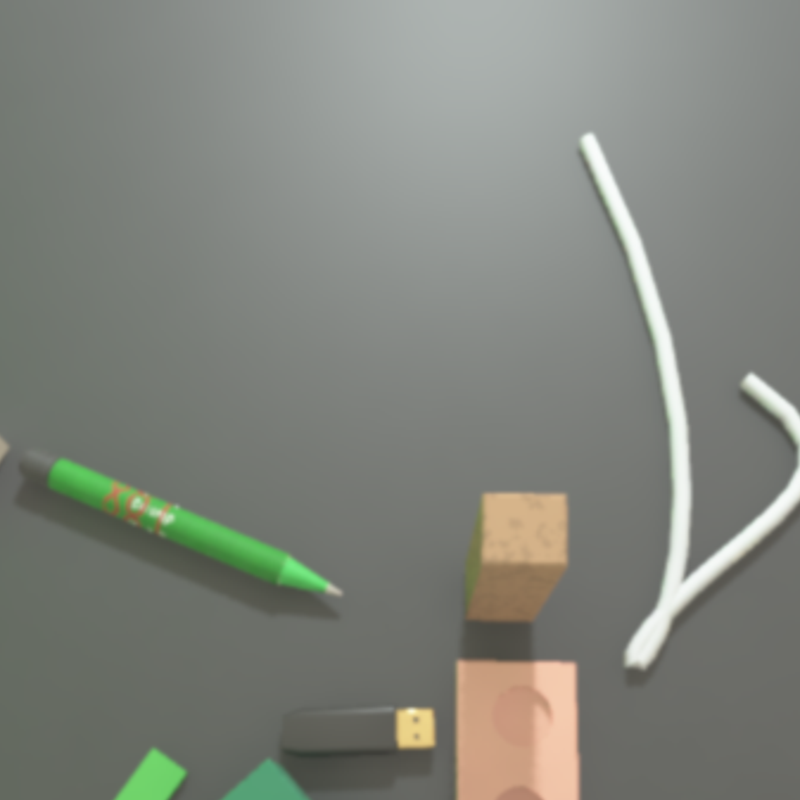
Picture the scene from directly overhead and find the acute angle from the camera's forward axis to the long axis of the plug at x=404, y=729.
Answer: 87°.
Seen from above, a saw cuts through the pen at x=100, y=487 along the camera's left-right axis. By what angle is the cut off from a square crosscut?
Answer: 67°.
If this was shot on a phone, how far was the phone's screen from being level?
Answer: 21°.
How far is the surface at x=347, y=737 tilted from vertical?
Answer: 89°.
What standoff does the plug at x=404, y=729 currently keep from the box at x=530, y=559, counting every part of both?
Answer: 33 mm.
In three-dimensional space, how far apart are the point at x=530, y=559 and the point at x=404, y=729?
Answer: 94 mm.
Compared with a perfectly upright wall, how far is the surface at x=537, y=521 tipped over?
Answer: 90°.
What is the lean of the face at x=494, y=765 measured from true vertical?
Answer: 90°.
